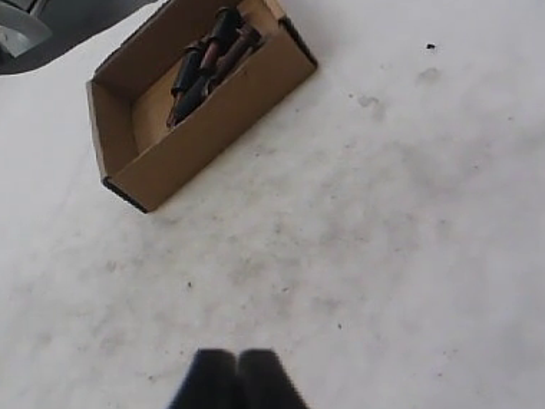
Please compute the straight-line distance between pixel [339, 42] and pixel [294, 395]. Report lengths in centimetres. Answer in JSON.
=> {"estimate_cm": 35.8}
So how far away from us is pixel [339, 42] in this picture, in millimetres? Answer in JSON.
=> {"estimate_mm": 432}
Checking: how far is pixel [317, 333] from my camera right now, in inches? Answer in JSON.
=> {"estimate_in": 12.4}
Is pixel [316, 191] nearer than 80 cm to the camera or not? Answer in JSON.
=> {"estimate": true}
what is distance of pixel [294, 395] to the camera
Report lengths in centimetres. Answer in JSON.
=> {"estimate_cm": 9.9}
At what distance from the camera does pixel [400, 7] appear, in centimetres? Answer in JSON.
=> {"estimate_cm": 41.3}
